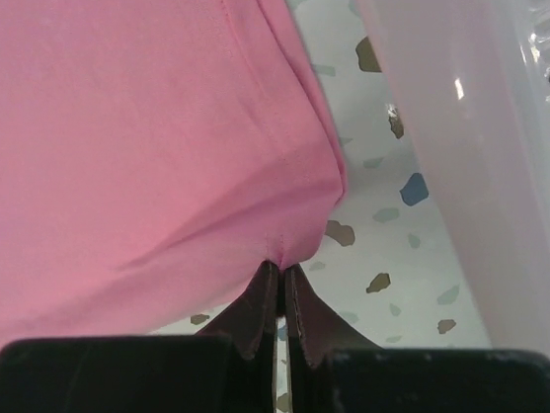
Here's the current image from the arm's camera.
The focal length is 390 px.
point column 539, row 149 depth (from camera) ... 15 centimetres
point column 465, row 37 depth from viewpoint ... 13 centimetres
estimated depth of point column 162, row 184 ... 18 centimetres
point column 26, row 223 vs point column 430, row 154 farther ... Point column 26, row 223
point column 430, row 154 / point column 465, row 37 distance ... 4 centimetres
